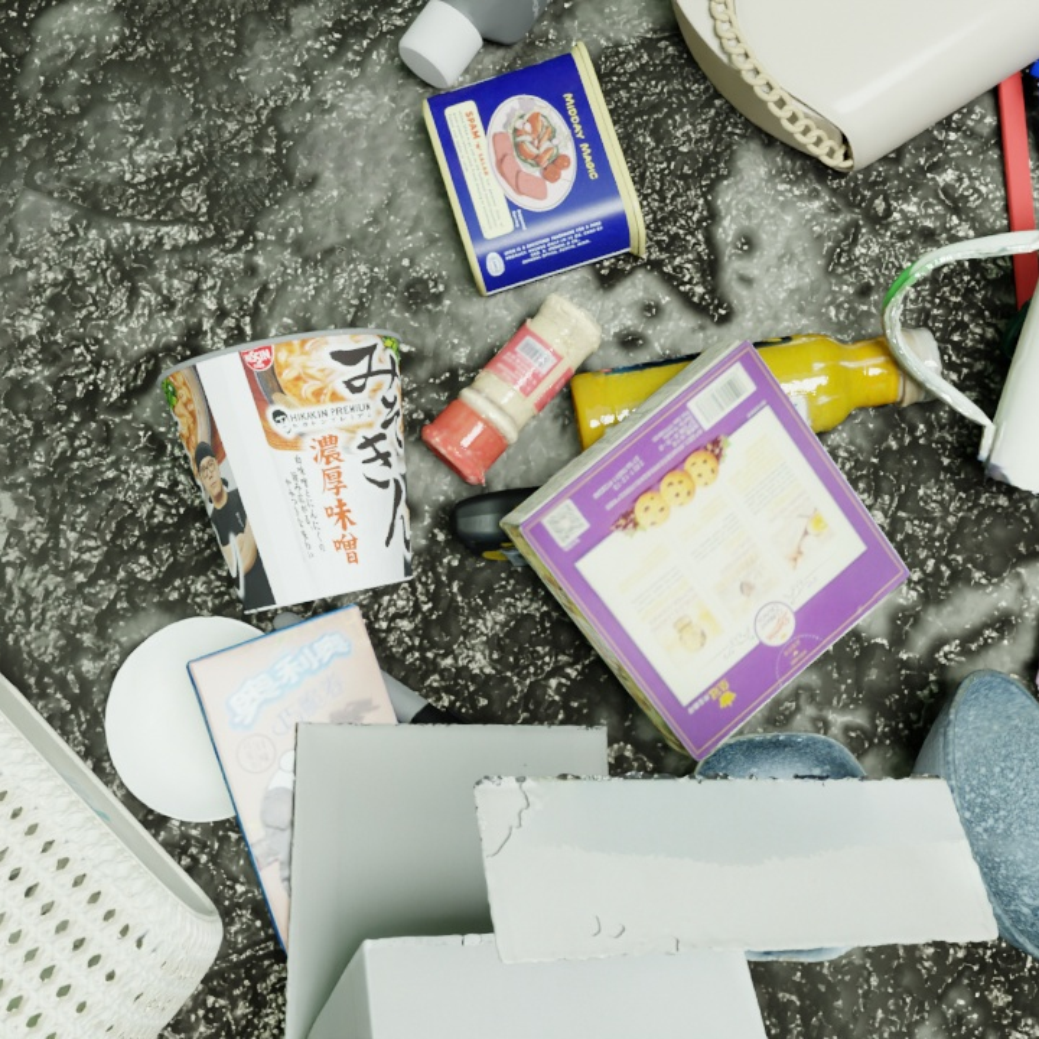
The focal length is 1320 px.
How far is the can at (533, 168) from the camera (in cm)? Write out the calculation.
Opposite edges: (498, 75), (564, 271)
Physical size ≈ 11.2 cm
Size in pixels = √((564 − 498)² + (271 − 75)²) = 207 px
Depth = focal length × physical size ÷ size in pixels = 1320 × 11.2 ÷ 207 = 71.4 cm
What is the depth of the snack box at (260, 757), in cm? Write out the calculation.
Opposite edges: (189, 662), (284, 943)
Physical size ≈ 14.7 cm
Size in pixels = √((284 − 189)² + (943 − 662)²) = 297 px
Depth = focal length × physical size ÷ size in pixels = 1320 × 14.7 ÷ 297 = 65.3 cm
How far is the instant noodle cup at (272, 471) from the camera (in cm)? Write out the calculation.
Opposite edges: (286, 336), (286, 605)
Physical size ≈ 13.6 cm
Size in pixels = 605 − 336 = 269 px
Depth = focal length × physical size ÷ size in pixels = 1320 × 13.6 ÷ 269 = 66.7 cm
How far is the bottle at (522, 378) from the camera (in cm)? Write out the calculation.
Opposite edges: (587, 311), (446, 462)
Physical size ≈ 11.0 cm
Size in pixels = √((587 − 446)² + (462 − 311)²) = 207 px
Depth = focal length × physical size ÷ size in pixels = 1320 × 11.0 ÷ 207 = 70.1 cm
